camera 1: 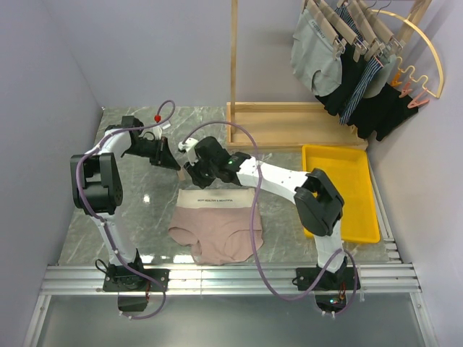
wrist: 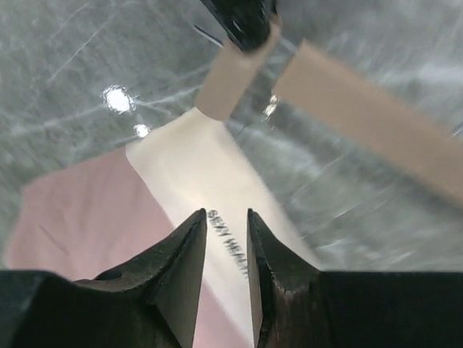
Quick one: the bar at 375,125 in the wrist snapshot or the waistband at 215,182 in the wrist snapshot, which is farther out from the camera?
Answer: The waistband.
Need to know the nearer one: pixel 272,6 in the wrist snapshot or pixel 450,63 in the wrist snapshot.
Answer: Pixel 272,6 in the wrist snapshot.
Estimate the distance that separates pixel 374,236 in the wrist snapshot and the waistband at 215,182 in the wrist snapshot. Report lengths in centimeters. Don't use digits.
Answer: Thirteen centimetres.
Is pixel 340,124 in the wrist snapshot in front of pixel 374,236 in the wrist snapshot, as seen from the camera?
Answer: Yes.
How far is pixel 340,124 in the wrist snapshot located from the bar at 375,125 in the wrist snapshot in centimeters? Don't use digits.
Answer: Two centimetres.
